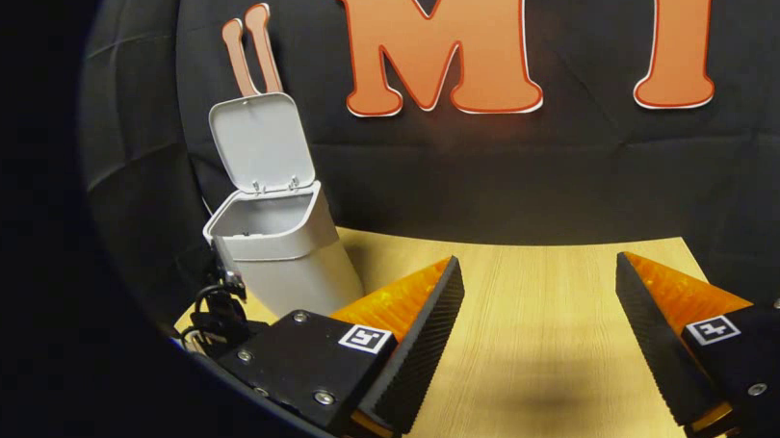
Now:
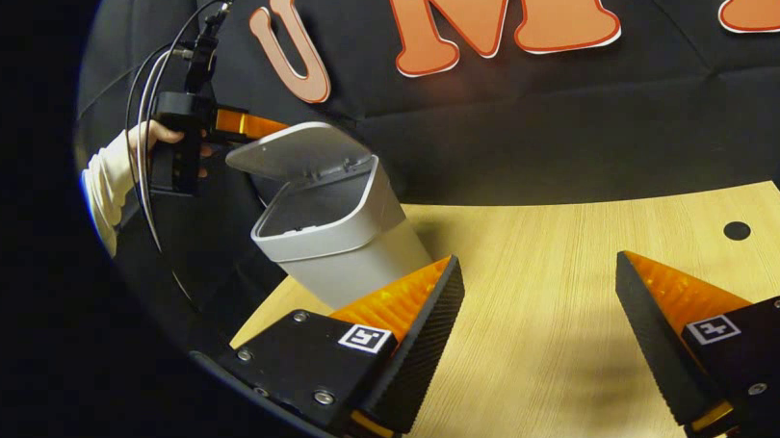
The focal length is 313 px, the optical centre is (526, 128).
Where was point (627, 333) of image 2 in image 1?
[523, 359]
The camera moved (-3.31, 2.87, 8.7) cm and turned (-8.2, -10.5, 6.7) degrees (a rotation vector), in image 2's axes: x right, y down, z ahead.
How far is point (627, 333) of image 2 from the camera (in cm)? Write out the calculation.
Same point in image 1: (523, 359)
Lens distortion: too large to triangulate
Depth ≈ 36.7 cm
